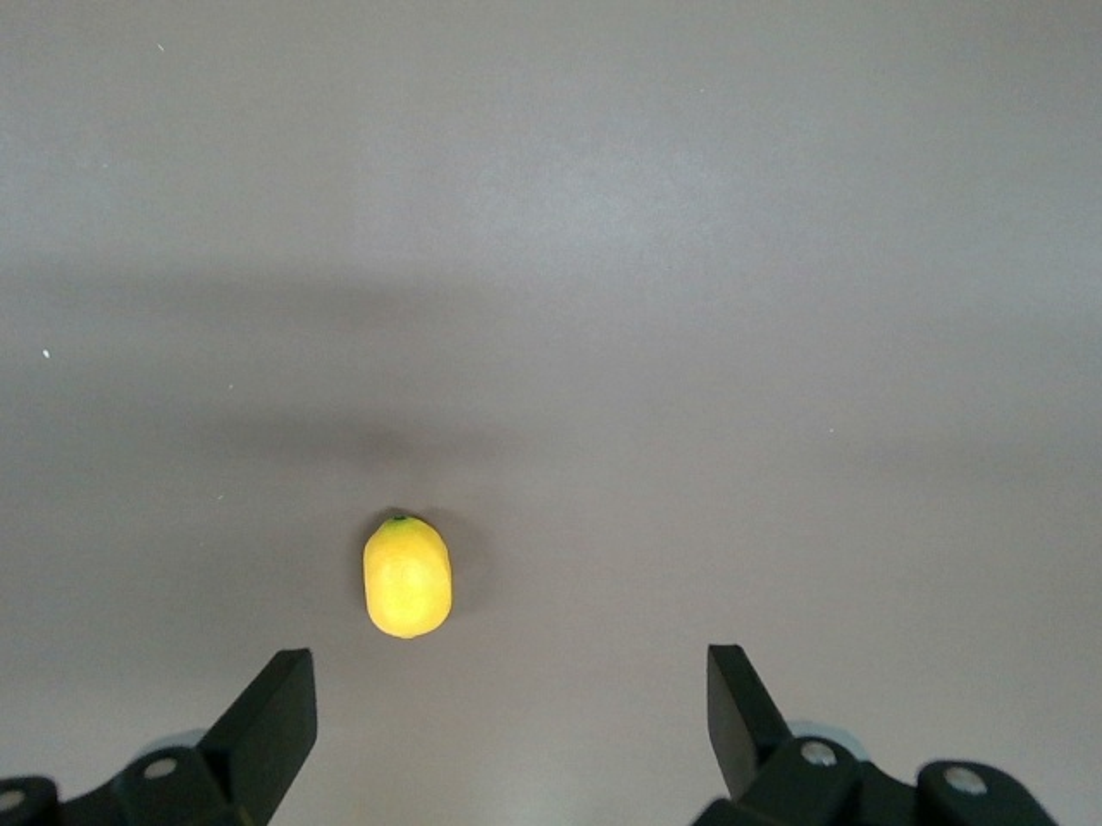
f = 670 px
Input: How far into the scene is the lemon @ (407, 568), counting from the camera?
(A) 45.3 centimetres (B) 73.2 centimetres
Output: (A) 45.3 centimetres
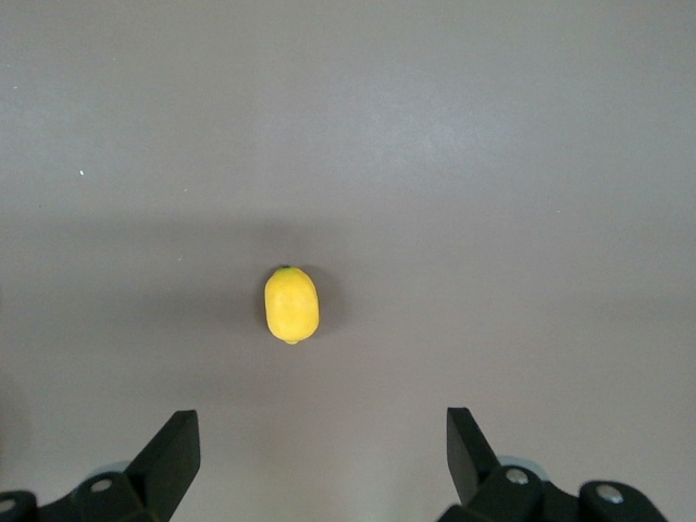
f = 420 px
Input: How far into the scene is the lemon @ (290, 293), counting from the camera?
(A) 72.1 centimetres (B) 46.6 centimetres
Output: (B) 46.6 centimetres
